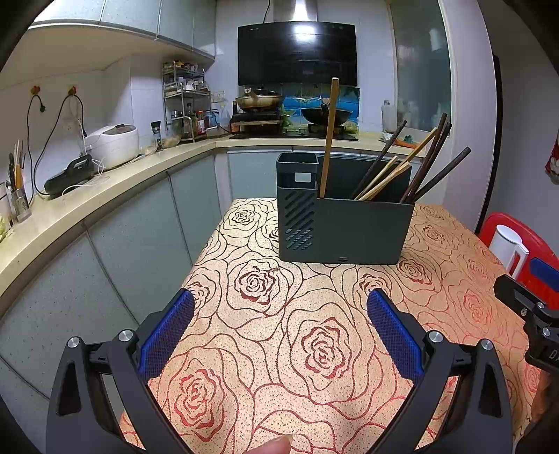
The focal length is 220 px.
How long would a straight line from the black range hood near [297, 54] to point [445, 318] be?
161.6 centimetres
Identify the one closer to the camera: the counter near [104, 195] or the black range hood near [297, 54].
the counter
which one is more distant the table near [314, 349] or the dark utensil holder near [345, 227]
the dark utensil holder
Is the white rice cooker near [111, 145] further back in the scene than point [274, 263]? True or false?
true
